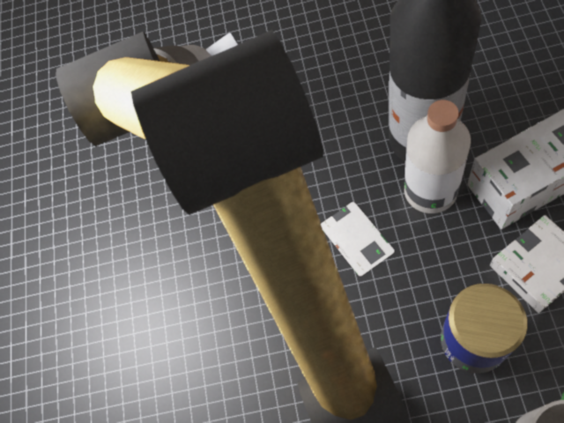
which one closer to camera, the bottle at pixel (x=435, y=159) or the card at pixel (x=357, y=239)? bottle
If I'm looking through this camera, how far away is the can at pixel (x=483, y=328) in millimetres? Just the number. 595
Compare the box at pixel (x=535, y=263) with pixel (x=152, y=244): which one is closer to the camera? box at pixel (x=535, y=263)
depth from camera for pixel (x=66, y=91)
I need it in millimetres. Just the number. 484
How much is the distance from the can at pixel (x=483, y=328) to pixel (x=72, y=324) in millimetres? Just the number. 504
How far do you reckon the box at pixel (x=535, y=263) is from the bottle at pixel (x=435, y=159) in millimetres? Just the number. 178
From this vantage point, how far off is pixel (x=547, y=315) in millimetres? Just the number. 695
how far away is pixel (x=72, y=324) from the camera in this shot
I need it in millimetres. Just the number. 782
